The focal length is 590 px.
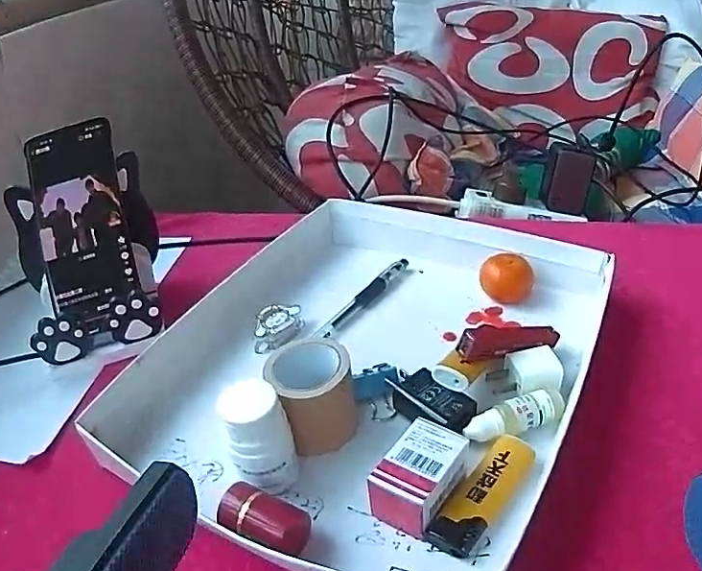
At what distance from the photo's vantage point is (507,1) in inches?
36.82

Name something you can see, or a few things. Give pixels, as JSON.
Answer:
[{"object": "white tray", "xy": [549, 453]}]

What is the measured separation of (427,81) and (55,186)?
55.3 centimetres

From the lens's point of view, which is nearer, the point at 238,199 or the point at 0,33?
the point at 0,33

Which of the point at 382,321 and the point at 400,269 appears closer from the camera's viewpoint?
the point at 382,321

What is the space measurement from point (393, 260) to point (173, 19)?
1.134ft

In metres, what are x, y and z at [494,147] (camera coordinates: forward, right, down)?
(0.768, 0.190, -0.189)

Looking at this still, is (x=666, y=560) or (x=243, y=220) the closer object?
(x=666, y=560)

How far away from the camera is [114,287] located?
0.423 metres

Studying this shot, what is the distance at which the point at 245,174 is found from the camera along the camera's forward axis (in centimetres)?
106.7

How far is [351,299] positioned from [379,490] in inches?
8.05

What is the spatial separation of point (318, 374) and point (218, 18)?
0.500 meters

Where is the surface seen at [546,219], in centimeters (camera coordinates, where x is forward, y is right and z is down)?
(55.1, 18.9, -6.6)

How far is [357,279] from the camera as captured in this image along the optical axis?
481 millimetres

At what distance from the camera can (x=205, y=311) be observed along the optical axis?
407 mm

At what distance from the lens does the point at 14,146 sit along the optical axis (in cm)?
55.4

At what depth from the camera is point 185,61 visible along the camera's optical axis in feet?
1.867

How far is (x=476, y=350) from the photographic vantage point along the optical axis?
0.342m
